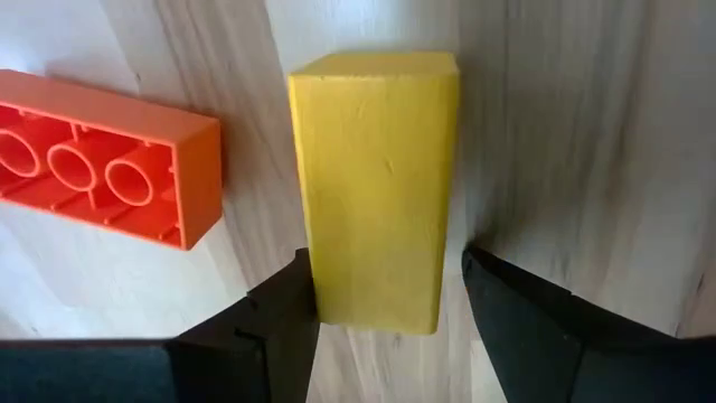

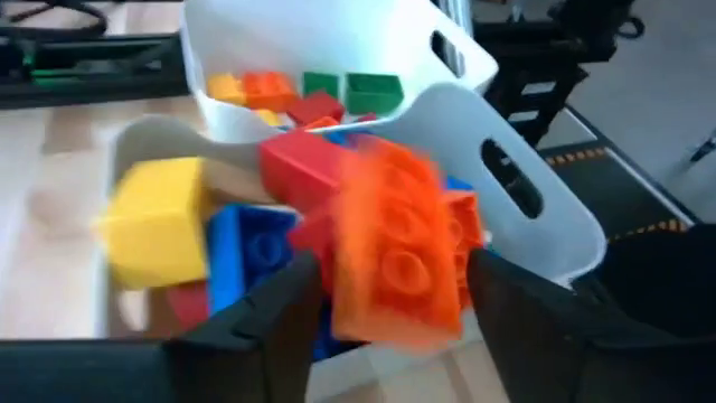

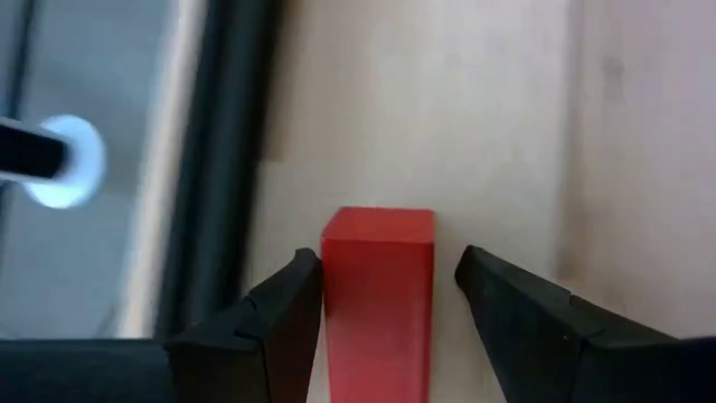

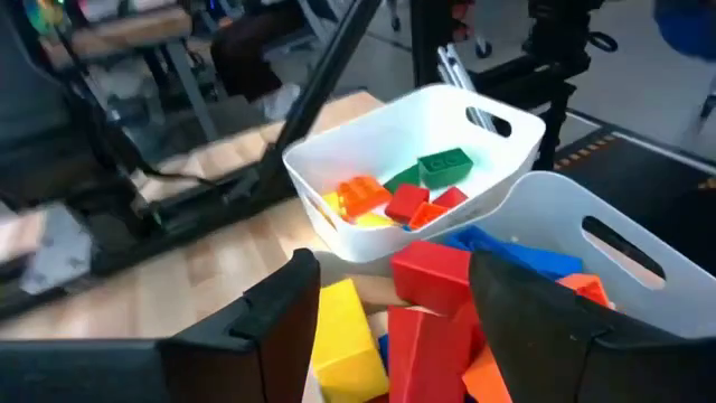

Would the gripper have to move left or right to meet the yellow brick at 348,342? I'd say left.
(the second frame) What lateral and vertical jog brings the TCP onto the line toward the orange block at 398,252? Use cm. Move 0.1 centimeters right and 0.6 centimeters up to align with the orange block at 398,252.
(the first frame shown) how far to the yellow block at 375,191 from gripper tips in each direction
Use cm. Shift 0.7 centimeters left, 3.3 centimeters up and 2.7 centimeters back.
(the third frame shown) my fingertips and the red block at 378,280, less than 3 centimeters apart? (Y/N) Y
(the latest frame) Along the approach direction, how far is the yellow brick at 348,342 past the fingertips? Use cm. 4.6 centimeters.
